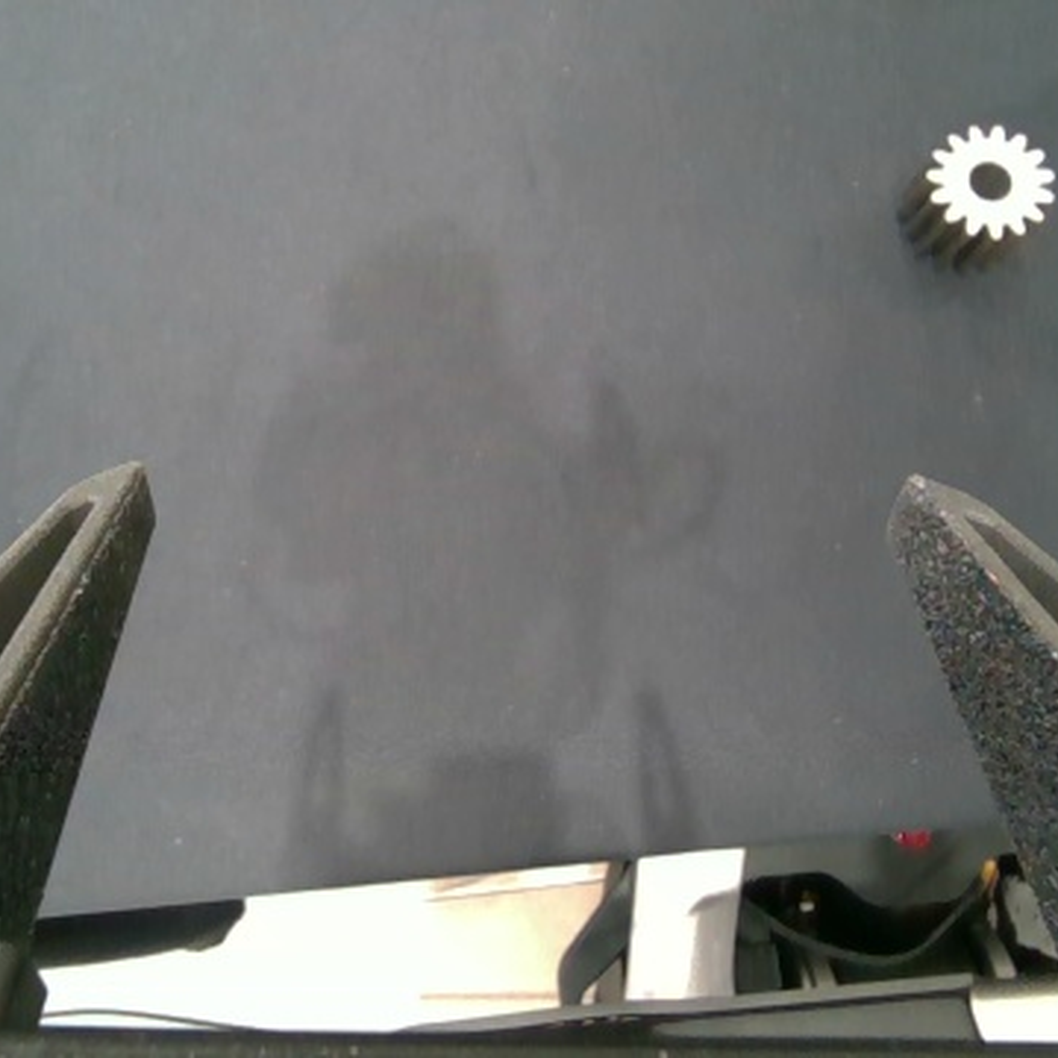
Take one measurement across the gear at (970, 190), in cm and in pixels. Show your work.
True size ≈ 4.1 cm
Edges: (933, 153), (1019, 238)
Apparent size = √((1019 − 933)² + (238 − 153)²) = 121 px
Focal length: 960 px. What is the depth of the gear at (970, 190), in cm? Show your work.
Distance from the camera = focal length × true size ÷ apparent size = 960 × 4.1 ÷ 121 = 32.5 cm
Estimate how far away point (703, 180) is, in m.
0.356
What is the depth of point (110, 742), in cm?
32.7
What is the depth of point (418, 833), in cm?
31.8
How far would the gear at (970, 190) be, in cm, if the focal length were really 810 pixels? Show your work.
Distance from the camera = focal length × true size ÷ apparent size = 810 × 4.1 ÷ 121 = 27.4 cm
